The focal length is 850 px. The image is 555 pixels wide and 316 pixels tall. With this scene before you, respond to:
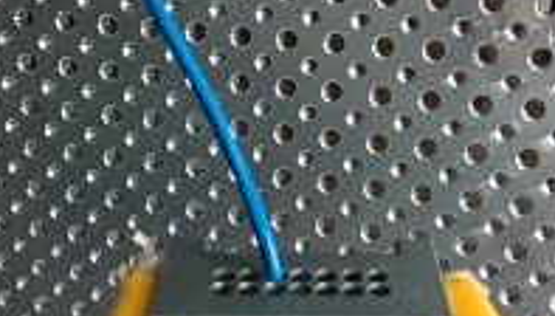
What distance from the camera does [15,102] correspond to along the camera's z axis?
0.38 m

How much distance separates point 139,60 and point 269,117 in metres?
0.06

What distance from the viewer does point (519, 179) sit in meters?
0.33

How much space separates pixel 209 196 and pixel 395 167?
0.08 meters

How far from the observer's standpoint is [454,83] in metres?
0.33

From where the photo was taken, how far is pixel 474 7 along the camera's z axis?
0.32 m

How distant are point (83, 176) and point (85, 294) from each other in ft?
0.19

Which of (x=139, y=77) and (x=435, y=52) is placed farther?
(x=139, y=77)

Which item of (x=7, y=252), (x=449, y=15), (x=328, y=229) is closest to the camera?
(x=449, y=15)

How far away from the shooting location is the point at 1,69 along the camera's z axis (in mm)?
379

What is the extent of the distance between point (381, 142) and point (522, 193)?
0.192ft

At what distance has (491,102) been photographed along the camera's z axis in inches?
12.92

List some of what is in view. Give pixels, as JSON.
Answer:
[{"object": "blue cable", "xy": [176, 43]}, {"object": "dark connector", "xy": [297, 297]}]

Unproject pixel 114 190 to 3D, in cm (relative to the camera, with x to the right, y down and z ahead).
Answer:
(-7.3, 1.5, 38.0)

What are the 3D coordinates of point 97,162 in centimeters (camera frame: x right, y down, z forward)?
(-8.0, 0.2, 37.9)

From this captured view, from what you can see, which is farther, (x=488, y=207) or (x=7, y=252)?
(x=7, y=252)

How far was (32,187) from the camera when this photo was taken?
39.4 centimetres

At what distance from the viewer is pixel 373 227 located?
0.36m
